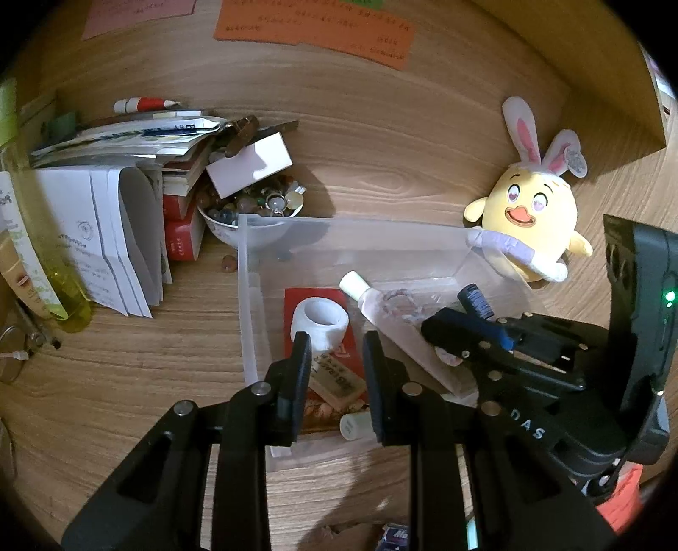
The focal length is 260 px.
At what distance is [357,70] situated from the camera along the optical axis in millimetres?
219

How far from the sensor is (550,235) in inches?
10.34

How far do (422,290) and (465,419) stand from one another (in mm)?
226

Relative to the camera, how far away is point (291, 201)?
0.812 ft

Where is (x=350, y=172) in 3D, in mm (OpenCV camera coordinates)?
(14, -128, 311)

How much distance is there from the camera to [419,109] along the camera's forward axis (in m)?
0.27

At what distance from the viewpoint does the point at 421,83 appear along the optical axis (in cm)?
23.9

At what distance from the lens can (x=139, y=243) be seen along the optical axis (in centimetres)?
14.5

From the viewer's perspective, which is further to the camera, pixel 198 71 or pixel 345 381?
pixel 198 71

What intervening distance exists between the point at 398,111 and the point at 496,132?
6.75 inches

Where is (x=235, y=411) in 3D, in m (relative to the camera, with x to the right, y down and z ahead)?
(-0.032, 0.042, 0.067)

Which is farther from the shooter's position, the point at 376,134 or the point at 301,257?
the point at 376,134

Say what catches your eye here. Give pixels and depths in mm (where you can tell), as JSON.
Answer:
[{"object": "clear plastic bin", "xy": [250, 271]}, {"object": "white tape roll", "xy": [320, 321]}, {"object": "red packet", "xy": [304, 293]}, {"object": "yellow bunny-eared plush", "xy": [529, 216], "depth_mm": 277}, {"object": "clear tube", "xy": [381, 313]}]

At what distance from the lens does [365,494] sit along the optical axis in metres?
0.13

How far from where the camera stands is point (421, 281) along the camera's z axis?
11.57 inches

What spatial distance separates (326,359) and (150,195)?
17.0cm

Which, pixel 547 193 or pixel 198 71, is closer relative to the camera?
pixel 198 71

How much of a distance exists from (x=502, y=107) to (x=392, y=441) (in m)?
0.42
